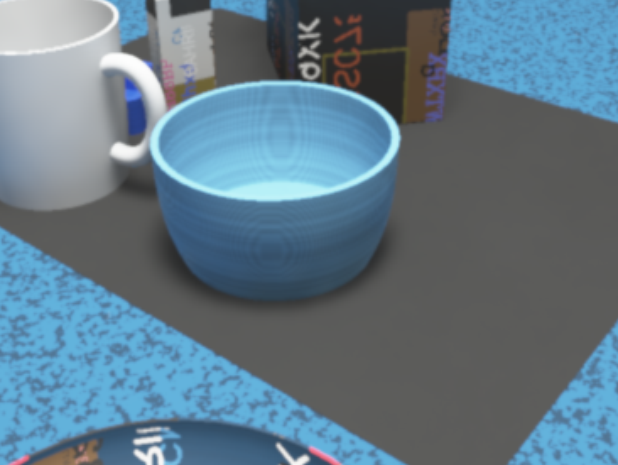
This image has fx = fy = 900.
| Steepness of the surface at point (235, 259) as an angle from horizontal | 81 deg |
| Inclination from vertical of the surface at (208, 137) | 5 deg |
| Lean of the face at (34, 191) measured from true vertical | 3 deg |
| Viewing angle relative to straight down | 56 deg |
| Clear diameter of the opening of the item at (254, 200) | 10.1 cm |
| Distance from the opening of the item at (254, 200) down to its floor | 5.0 cm |
